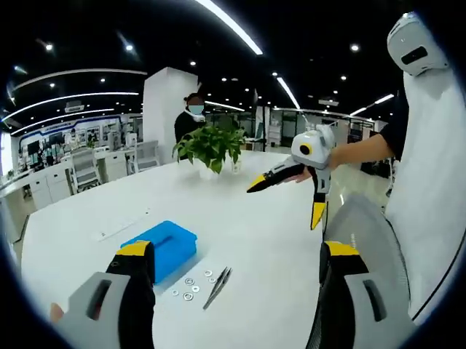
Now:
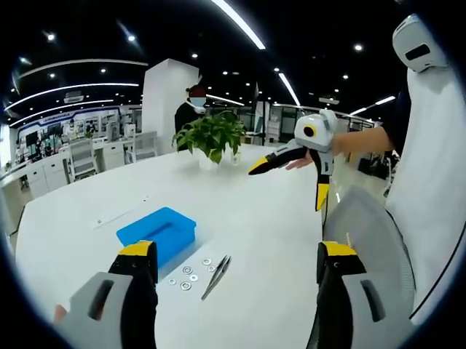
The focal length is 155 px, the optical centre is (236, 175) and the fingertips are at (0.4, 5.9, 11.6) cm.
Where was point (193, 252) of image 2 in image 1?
[194, 264]
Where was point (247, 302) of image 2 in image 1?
[247, 313]
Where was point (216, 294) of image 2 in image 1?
[217, 304]
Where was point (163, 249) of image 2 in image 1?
[165, 261]
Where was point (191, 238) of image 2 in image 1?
[193, 251]
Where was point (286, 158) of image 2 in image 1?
[284, 175]
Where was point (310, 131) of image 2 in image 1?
[306, 149]
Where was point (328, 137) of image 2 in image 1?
[324, 153]
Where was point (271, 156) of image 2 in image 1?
[269, 174]
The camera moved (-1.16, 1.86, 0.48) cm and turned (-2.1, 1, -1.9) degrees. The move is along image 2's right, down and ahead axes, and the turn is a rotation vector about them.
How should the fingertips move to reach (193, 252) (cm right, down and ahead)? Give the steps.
In image 1: (194, 264)
Lens distortion: too large to triangulate
Depth by eye ≈ 30.8 cm
Right of the camera ≈ -9.7 cm
Down from the camera ≈ 17.4 cm
From the fingertips = (right, down, depth) − fingertips = (-9.7, 17.4, 30.8) − (0.4, 5.9, 11.6) = (-10.1, 11.5, 19.2) cm
Is that point where the fingertips would close? no
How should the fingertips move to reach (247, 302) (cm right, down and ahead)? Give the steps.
In image 1: (247, 313)
Lens distortion: too large to triangulate
Depth by eye ≈ 19.7 cm
Right of the camera ≈ 2.0 cm
Down from the camera ≈ 21.8 cm
From the fingertips = (right, down, depth) − fingertips = (2.0, 21.8, 19.7) − (0.4, 5.9, 11.6) = (1.6, 15.9, 8.1) cm
Is that point where the fingertips would close? no
